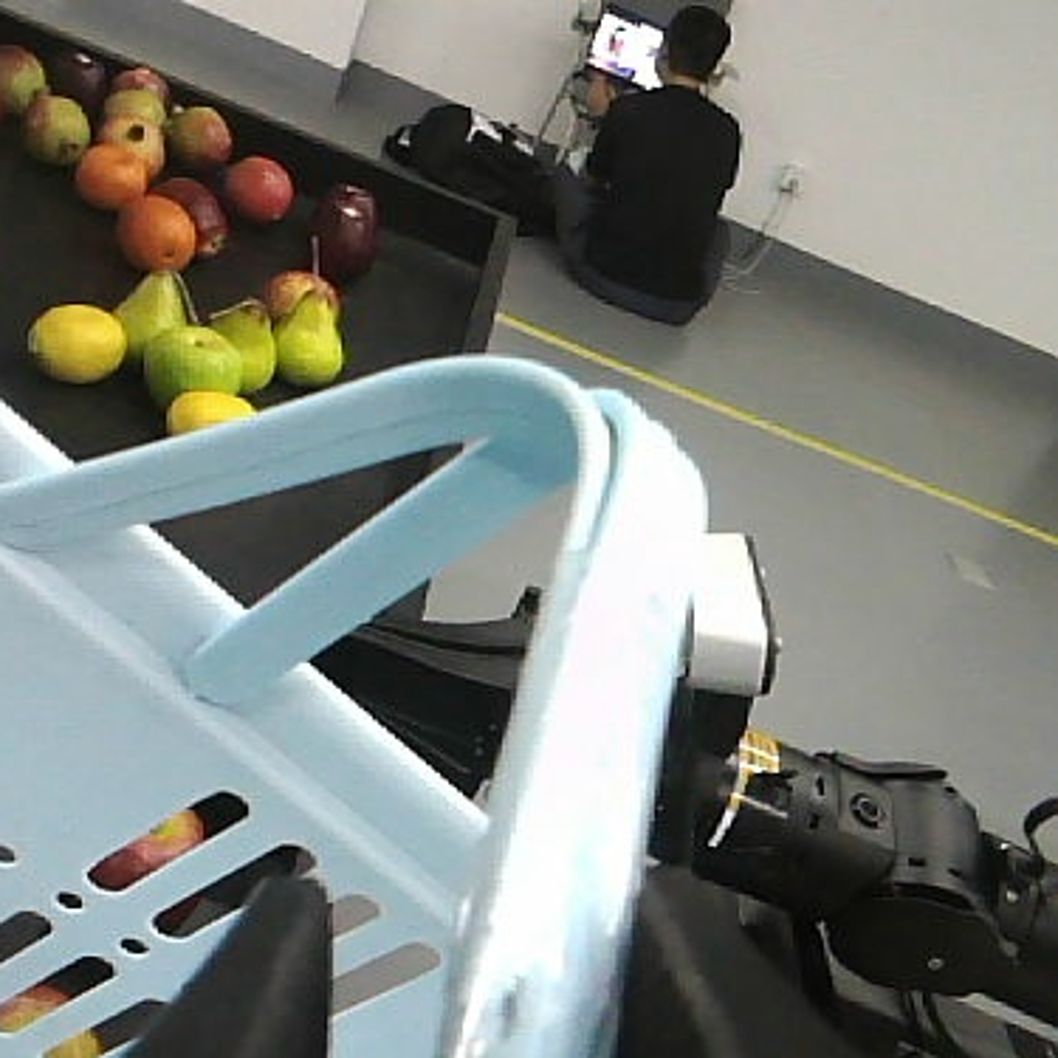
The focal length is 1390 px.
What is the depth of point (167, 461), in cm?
19.6
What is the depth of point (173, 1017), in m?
0.091
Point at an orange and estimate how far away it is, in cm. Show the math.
Position in the image: (111, 170)
Endpoints: (74, 176), (148, 176)
Size in pixels = 148 - 74 = 74 px
Real size ≈ 7.5 cm
Depth = focal length · real size / size in pixels = 1390 · 7.5 / 74 = 140.9 cm
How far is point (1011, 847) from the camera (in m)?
0.513
